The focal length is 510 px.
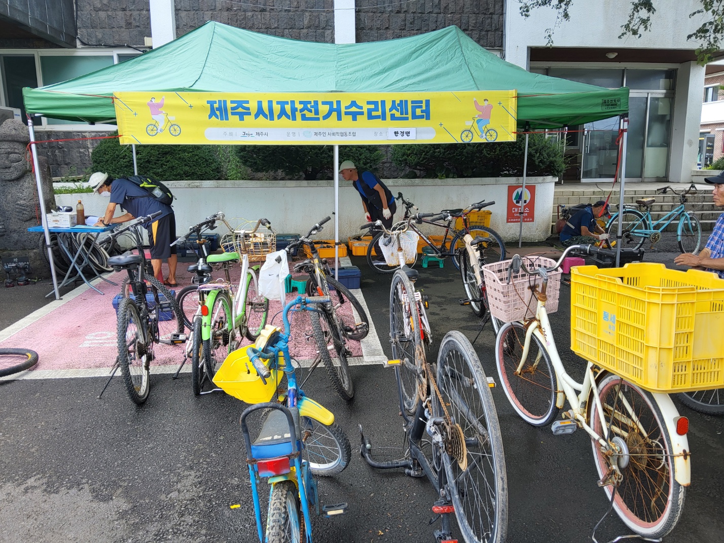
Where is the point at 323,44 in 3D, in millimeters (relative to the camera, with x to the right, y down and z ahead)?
(-588, -3479, 7773)

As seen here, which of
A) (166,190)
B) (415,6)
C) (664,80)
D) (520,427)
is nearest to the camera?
(520,427)

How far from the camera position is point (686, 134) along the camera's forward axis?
47.6 ft

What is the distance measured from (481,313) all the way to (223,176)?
23.3ft

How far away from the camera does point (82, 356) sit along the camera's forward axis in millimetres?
5090

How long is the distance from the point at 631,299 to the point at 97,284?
785 centimetres

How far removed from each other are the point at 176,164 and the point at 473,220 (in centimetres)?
611

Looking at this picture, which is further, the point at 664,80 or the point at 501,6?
the point at 664,80

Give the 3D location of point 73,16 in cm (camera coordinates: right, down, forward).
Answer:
(-652, -574, 1143)

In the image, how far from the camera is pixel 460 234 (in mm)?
6996

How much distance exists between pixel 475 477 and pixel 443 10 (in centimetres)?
1190

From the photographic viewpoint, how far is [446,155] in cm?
1080

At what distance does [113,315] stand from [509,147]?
27.4 ft

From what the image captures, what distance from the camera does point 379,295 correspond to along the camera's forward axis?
7246 millimetres

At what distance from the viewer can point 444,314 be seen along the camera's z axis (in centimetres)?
634

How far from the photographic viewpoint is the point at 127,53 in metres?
11.9

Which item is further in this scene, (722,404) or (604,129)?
(604,129)

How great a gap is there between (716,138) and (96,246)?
1406 inches

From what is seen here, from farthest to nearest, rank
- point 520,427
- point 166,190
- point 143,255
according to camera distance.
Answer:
point 166,190, point 143,255, point 520,427

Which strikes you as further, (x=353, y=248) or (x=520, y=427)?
(x=353, y=248)

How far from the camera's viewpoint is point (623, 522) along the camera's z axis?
2.65 metres

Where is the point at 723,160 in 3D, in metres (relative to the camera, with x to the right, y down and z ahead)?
(11.00, -3.37, 15.42)

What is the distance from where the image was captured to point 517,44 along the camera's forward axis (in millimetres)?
12297
